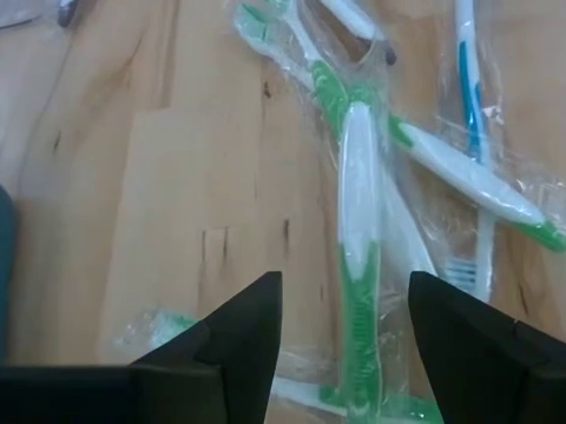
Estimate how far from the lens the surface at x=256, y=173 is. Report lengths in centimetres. 17.4
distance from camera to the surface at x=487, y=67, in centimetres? 16.2
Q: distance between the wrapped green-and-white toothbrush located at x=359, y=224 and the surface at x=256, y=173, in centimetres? 6.6
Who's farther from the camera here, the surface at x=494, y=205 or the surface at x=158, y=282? surface at x=158, y=282
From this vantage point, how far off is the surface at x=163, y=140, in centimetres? 19.6
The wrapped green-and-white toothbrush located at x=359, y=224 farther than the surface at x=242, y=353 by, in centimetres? 5.9
